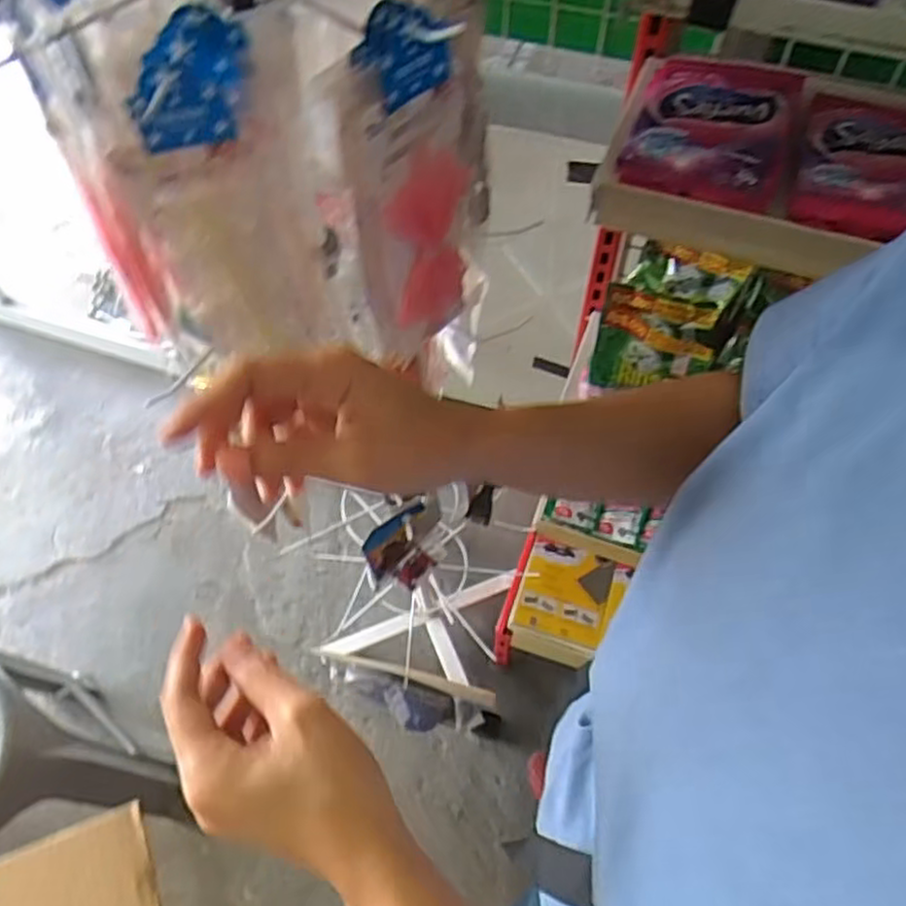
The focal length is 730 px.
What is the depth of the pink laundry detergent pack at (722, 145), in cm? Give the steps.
Edge pixels: (631, 125), (789, 160)
Real size ≈ 13.4 cm
Size in pixels = √((789 - 631)² + (160 - 125)²) = 162 px
Depth = focal length · real size / size in pixels = 730 · 13.4 / 162 = 60.4 cm
